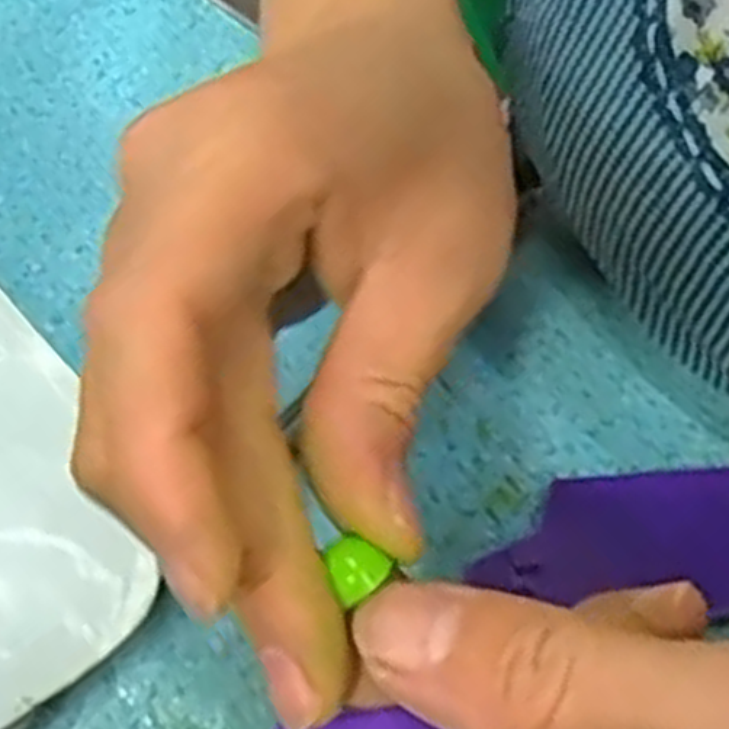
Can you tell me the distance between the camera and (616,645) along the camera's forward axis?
166 millimetres

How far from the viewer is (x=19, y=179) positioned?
1.103 feet

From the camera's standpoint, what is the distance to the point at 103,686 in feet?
0.85

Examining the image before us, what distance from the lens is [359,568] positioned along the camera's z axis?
18.4cm

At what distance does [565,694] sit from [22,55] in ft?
0.95

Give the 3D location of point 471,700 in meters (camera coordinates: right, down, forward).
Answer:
(0.014, 0.047, 0.172)

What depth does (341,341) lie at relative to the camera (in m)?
0.20

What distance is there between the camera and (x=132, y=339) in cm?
15.6

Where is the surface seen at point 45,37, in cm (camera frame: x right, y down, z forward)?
(-11.0, -11.3, 37.5)

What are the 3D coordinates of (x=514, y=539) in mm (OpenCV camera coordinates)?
(34, 40, 285)

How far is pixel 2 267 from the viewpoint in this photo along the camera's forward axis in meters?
0.31

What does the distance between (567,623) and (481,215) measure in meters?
0.07

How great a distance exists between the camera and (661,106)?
0.24m

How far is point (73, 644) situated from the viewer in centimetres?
25.5
